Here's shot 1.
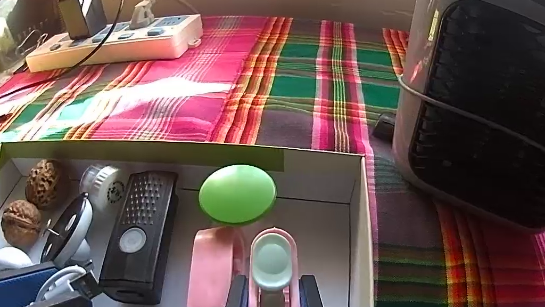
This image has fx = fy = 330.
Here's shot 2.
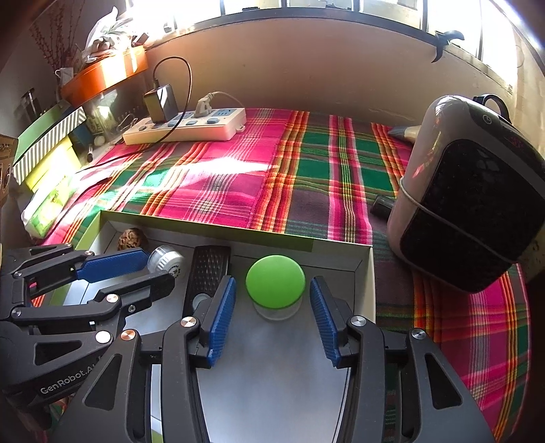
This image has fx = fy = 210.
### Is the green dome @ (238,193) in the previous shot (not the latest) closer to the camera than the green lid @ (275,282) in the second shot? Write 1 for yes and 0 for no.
0

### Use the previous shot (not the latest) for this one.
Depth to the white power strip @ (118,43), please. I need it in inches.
11.8

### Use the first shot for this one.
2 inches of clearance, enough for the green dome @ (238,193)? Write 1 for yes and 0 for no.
1

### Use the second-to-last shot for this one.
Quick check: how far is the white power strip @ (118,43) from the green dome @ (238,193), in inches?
11.0

